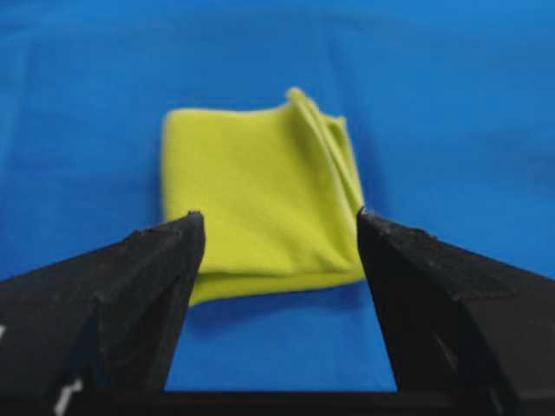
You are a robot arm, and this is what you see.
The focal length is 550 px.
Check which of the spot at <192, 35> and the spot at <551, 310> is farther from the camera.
The spot at <192, 35>
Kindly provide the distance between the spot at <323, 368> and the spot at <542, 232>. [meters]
0.181 m
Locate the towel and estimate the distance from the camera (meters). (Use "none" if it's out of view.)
<256, 195>, 0.376 m
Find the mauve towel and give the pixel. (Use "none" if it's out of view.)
none
